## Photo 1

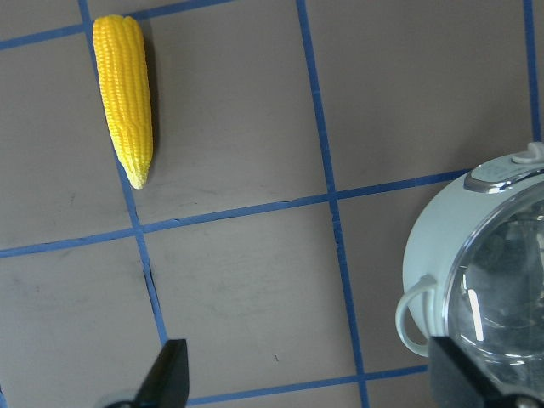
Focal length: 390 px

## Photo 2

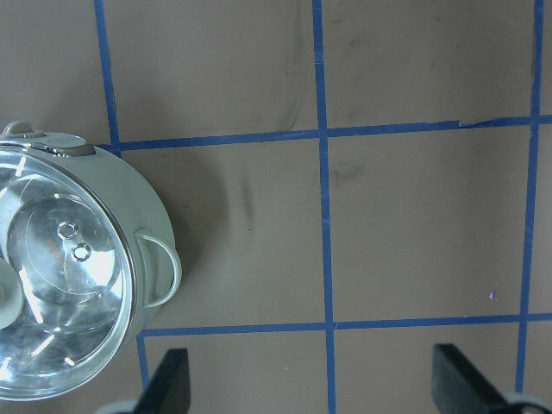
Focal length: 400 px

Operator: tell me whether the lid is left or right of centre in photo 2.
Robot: left
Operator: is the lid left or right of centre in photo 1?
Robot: right
